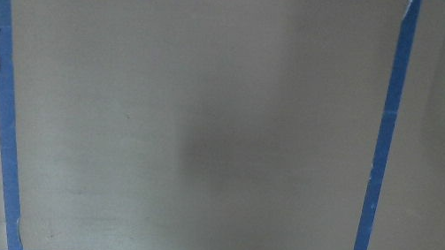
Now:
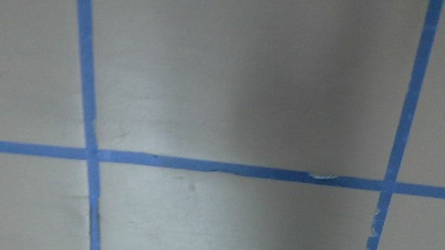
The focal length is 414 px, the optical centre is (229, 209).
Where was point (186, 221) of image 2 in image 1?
out of view
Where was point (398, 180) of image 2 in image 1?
out of view
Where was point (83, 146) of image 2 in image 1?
[5, 248]
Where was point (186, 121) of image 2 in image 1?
[125, 217]
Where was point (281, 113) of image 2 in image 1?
[233, 206]
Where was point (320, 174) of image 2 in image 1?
out of view
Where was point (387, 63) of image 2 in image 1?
[344, 152]
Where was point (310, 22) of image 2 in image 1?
[260, 111]
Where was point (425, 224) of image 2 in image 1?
out of view
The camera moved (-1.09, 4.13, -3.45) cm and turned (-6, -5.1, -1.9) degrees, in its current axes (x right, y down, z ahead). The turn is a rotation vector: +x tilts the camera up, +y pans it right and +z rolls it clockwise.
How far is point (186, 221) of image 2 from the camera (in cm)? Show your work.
Match in image 1: out of view, so can't triangulate
Estimated depth: about 34.6 cm
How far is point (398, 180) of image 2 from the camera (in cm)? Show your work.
Match in image 1: out of view, so can't triangulate
Estimated depth: about 32.5 cm
